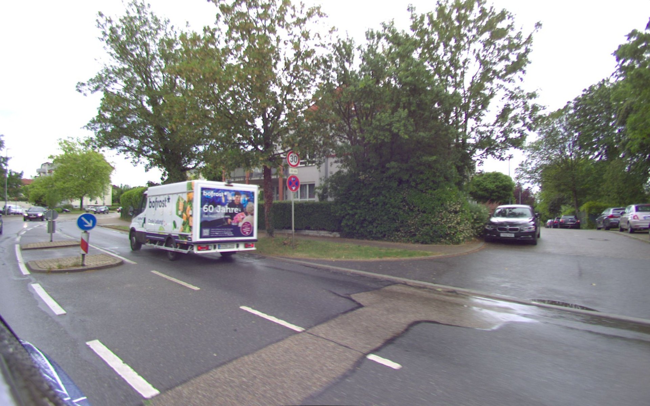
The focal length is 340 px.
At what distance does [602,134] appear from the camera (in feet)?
120

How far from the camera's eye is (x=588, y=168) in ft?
121

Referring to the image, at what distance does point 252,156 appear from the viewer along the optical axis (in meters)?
14.4

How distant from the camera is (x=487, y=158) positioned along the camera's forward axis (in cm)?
1555

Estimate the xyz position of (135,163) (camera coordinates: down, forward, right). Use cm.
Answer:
(-231, 2071, -1130)

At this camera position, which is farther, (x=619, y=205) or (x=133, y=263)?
(x=619, y=205)

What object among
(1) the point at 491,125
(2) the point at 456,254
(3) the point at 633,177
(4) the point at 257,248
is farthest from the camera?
(3) the point at 633,177

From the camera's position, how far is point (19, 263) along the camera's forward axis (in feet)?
34.6

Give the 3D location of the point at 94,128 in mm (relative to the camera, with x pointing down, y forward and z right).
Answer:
(-3540, 16819, -11215)

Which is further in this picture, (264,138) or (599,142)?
(599,142)

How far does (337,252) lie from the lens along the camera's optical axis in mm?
12038

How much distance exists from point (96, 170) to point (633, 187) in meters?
91.3

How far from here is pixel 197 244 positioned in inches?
334

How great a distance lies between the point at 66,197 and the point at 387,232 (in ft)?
281

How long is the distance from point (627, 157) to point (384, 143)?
36.7 meters

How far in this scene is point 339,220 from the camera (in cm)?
1541

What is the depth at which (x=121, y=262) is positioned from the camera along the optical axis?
35.4ft

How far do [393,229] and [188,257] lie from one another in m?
8.16

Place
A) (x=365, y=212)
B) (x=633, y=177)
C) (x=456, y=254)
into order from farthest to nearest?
1. (x=633, y=177)
2. (x=365, y=212)
3. (x=456, y=254)

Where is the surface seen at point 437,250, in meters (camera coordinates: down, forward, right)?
(1.75, 12.46, 4.33)

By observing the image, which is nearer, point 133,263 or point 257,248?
point 257,248

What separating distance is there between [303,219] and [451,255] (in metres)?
8.13

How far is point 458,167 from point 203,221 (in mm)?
9671
